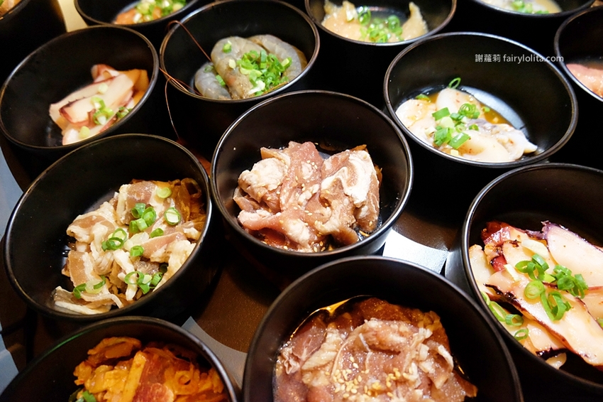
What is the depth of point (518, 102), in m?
0.267
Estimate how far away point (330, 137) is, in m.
0.248
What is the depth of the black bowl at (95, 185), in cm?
27.0
